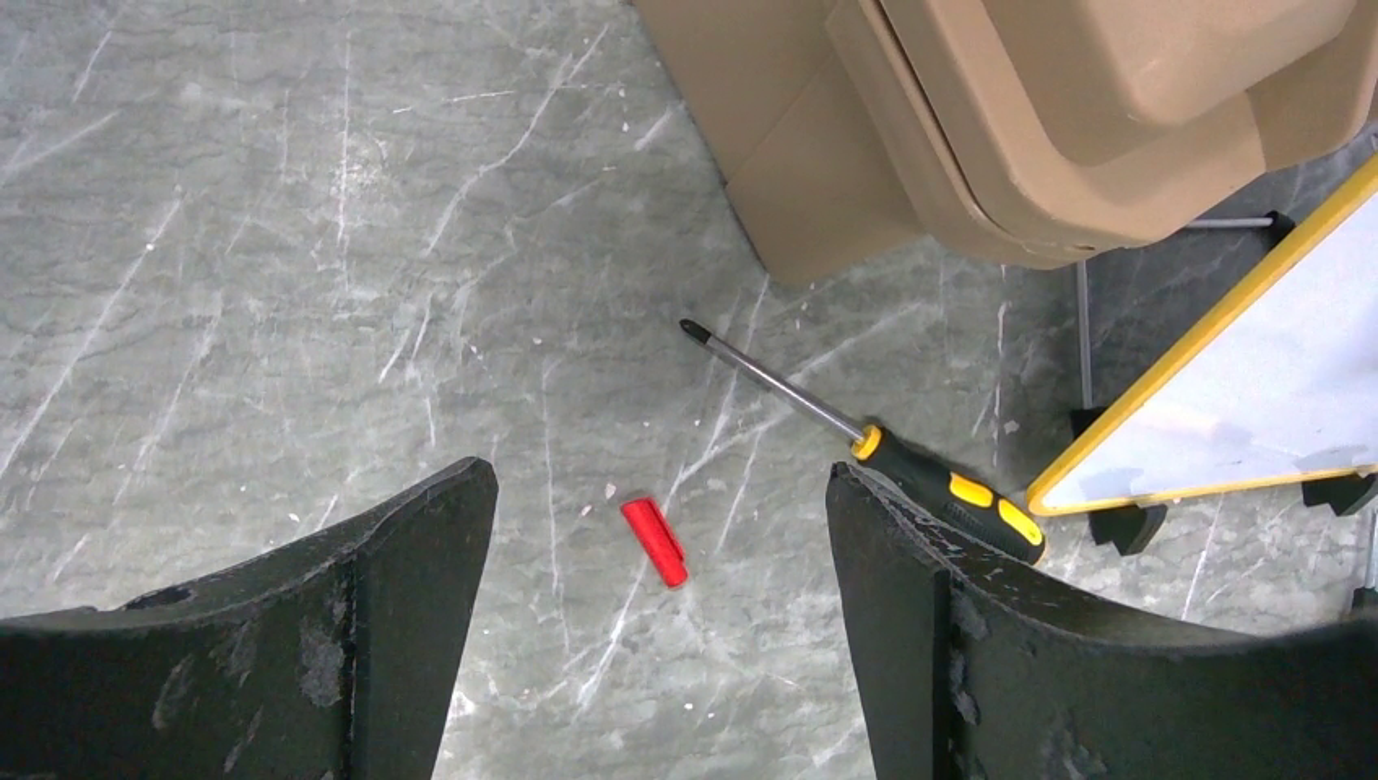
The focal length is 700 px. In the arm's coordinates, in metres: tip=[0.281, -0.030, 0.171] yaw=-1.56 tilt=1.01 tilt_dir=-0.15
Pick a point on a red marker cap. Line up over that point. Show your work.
Red marker cap: at (654, 541)
Going straight down, the gripper lands at: (582, 471)
Error right in the image ~ 0.031 m
Error up in the image ~ -0.029 m
Image right, in the arm's axes = (cos(yaw), sin(yaw)) = (cos(-1.56), sin(-1.56)) = (0.011, -1.000)
Image up, in the arm's axes = (-sin(yaw), cos(yaw)) = (1.000, 0.011)
Move = error right * image right + error up * image up = 0.031 * (0.011, -1.000) + (-0.029) * (1.000, 0.011) = (-0.029, -0.031) m
Goal = tip + move = (0.281, -0.030) + (-0.029, -0.031) = (0.252, -0.061) m
Length of the move = sqrt((-0.029)**2 + (-0.031)**2) = 0.042 m
Lined up before moving (within 0.02 m)? 0.042 >= 0.02, so no
